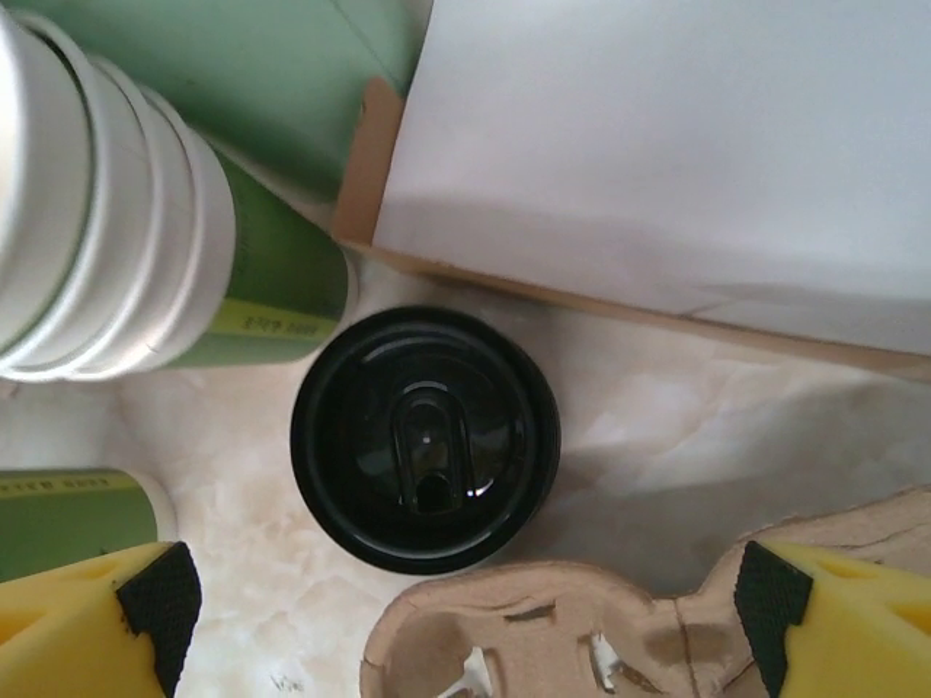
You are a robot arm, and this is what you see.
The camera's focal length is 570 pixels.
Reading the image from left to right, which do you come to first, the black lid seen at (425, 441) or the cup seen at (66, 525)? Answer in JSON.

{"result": "the cup"}

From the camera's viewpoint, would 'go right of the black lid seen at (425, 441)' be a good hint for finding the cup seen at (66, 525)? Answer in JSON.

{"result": "no"}

